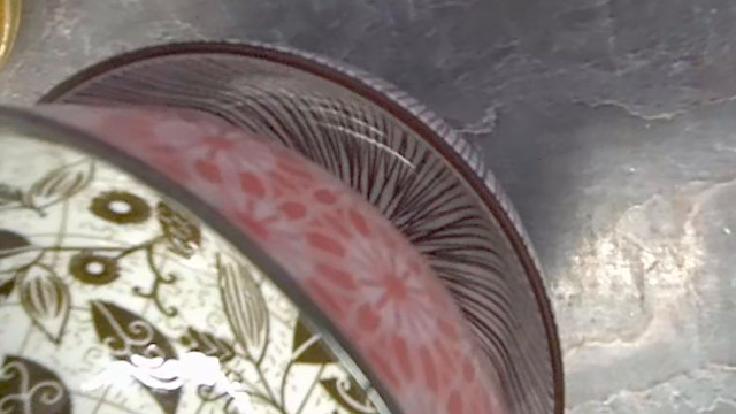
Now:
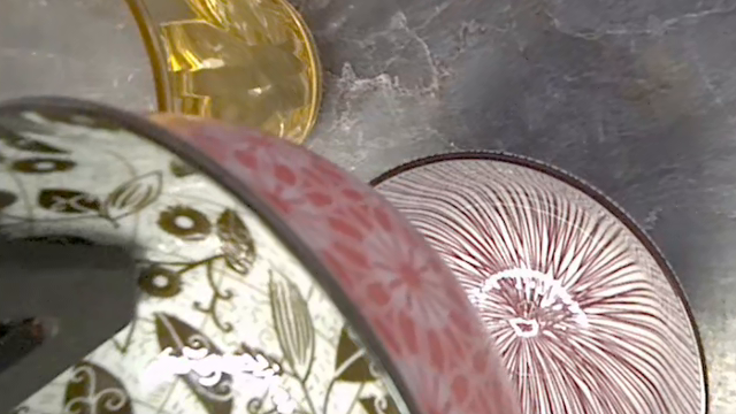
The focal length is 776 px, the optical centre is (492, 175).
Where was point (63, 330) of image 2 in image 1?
moved
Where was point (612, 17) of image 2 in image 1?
out of view
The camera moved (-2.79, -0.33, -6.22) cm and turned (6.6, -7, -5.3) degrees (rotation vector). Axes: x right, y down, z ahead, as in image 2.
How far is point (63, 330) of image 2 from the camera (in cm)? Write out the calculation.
Same point in image 1: it moved, so can't triangulate
Depth by eye ≈ 13.6 cm
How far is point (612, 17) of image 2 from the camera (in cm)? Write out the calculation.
Same point in image 1: out of view, so can't triangulate
Depth by eye ≈ 23.4 cm
